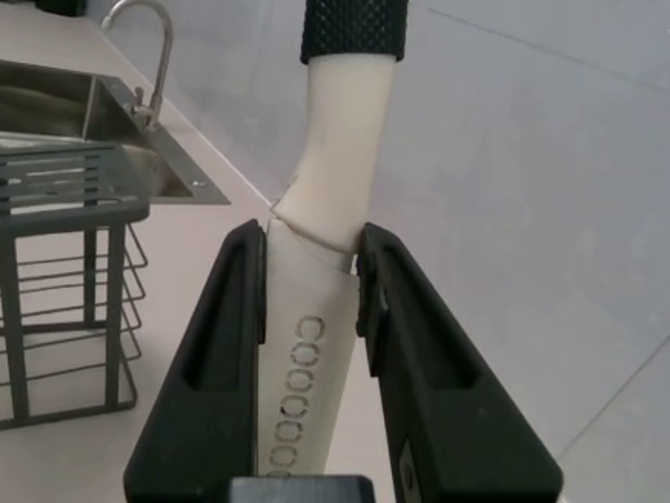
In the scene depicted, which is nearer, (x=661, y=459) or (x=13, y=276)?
(x=13, y=276)

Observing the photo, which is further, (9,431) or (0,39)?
(0,39)

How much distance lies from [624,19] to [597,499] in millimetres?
465

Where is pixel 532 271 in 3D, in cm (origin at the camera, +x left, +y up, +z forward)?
(-21.3, -2.2, 57.5)

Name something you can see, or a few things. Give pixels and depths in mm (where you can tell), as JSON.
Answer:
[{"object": "rack", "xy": [40, 308], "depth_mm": 487}, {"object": "curved tap", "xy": [166, 51]}, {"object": "knife", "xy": [317, 297], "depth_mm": 116}, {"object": "steel sink", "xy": [40, 100], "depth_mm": 1020}]

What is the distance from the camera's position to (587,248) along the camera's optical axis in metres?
0.527

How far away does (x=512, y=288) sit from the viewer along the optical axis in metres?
0.597

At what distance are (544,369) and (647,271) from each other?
0.497ft

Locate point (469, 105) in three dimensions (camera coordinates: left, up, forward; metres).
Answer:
(-0.159, 0.175, 0.622)

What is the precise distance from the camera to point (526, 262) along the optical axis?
22.84 inches

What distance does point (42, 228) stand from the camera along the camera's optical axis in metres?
0.306

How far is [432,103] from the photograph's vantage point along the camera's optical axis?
26.18 inches

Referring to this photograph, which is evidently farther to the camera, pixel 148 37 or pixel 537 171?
pixel 148 37

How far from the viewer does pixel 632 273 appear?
19.59 inches

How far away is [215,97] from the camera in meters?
1.029

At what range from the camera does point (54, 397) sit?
16.06 inches

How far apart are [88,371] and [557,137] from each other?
520mm

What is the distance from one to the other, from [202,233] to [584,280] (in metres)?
0.470
